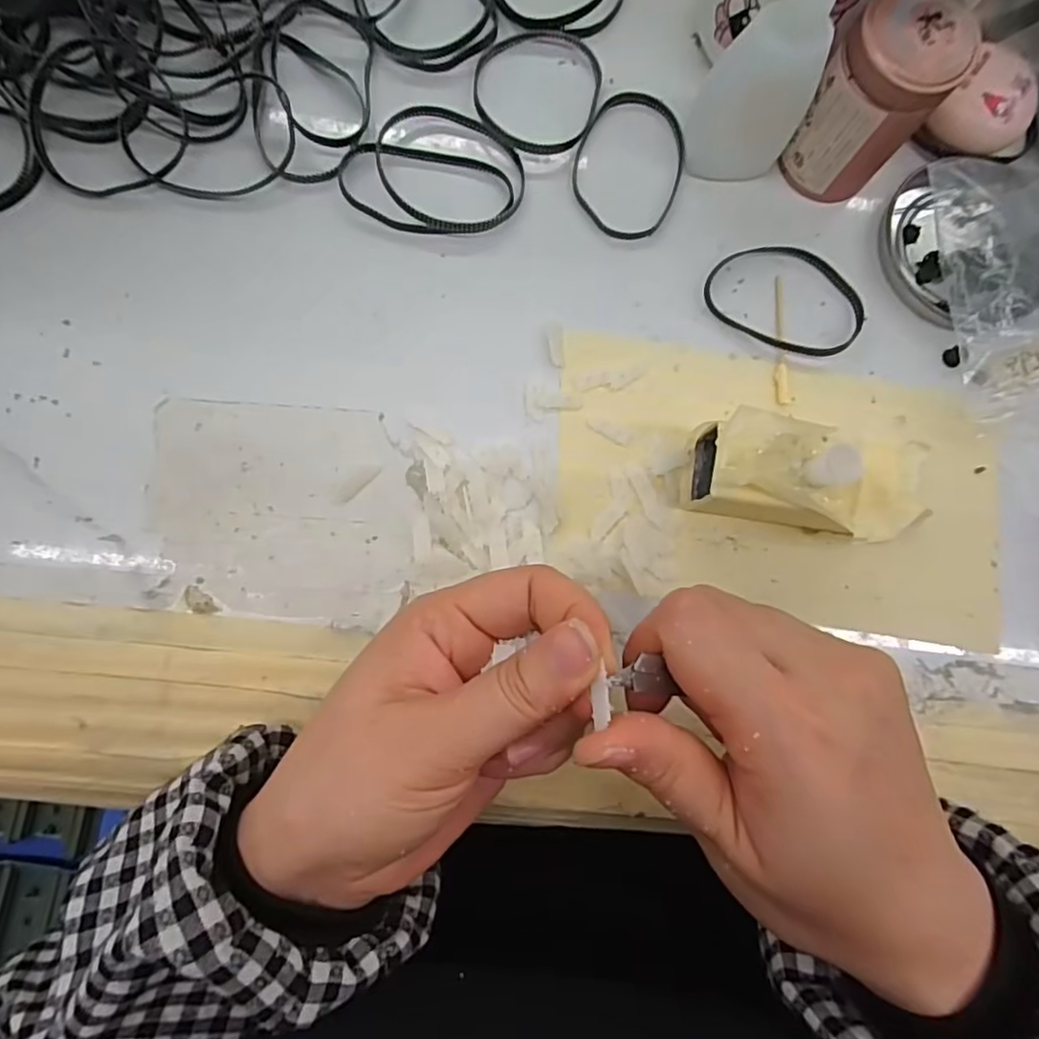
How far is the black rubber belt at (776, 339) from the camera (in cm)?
27.2
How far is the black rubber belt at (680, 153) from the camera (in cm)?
27.5
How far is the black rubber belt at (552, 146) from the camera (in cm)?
27.4
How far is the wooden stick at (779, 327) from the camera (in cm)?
27.2
